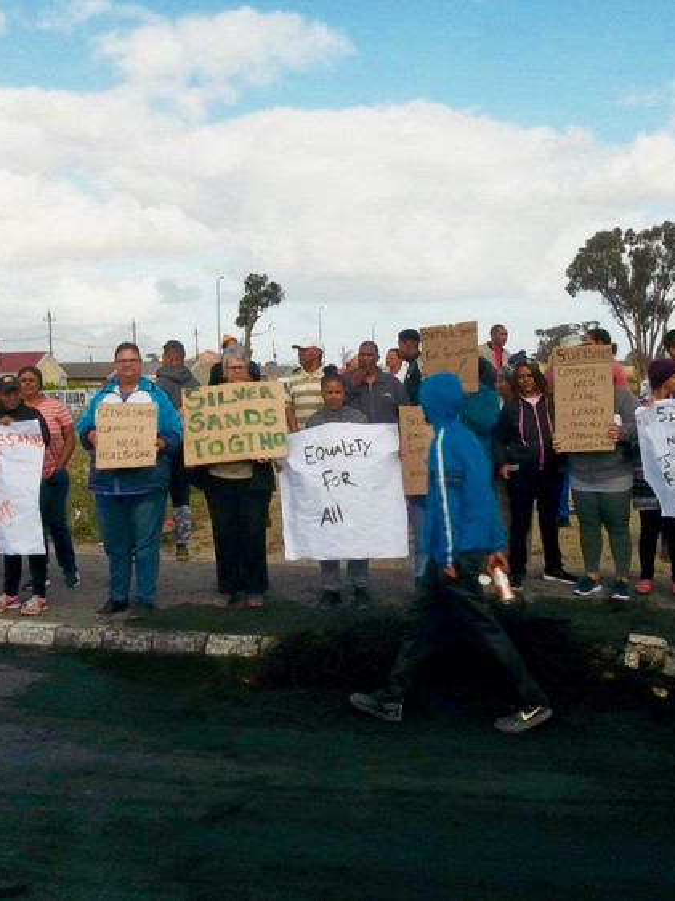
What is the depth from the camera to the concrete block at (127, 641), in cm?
734.8
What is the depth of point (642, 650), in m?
6.55
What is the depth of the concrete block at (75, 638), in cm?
745.3
